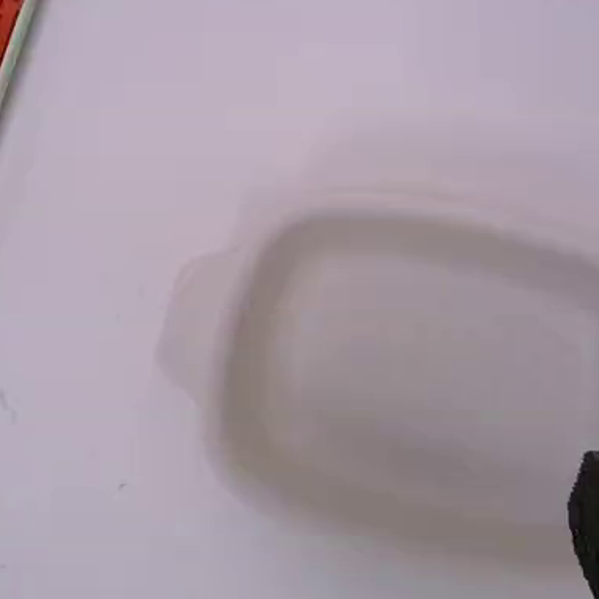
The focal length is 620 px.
Is the white dish at (x=448, y=369) still farther away than 30 centimeters along the line the tool tip is pointing?
Options: Yes | No
=> No
How far does the white dish at (x=448, y=369) sit to either side of the jaws?
Options: 7.8 centimeters to the left | 7.8 centimeters to the right
=> 7.8 centimeters to the right
